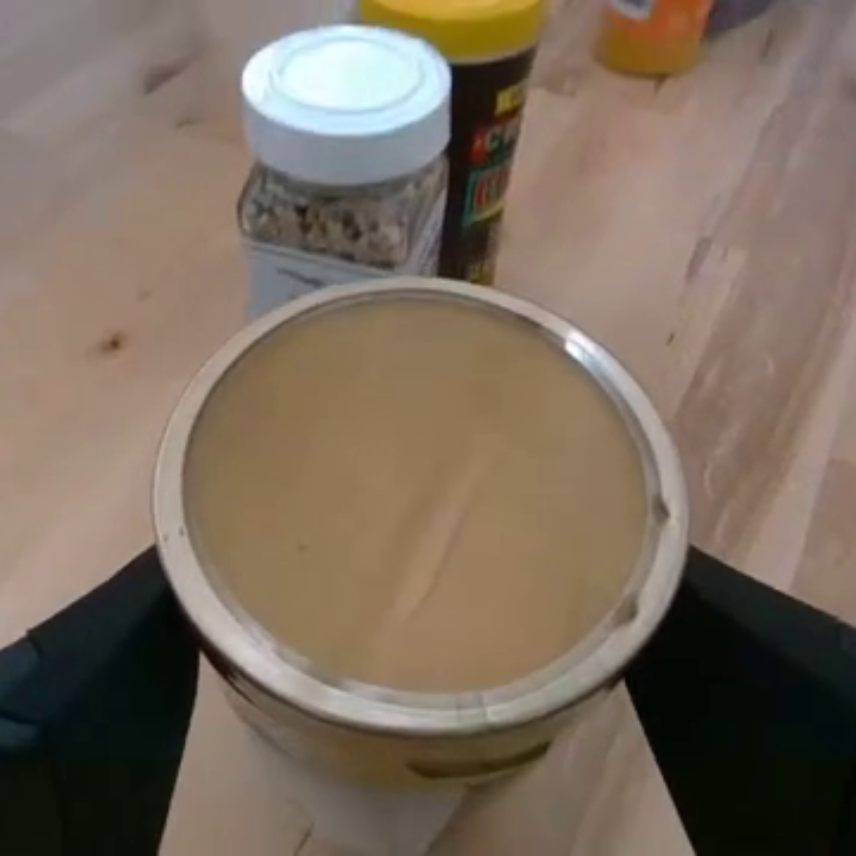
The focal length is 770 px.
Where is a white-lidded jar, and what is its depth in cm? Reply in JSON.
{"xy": [343, 84], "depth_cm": 16.0}
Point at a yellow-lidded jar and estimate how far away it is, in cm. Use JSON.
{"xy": [486, 117], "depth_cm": 20.0}
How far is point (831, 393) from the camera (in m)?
0.249
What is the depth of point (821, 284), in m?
0.278
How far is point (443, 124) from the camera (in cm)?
16.3
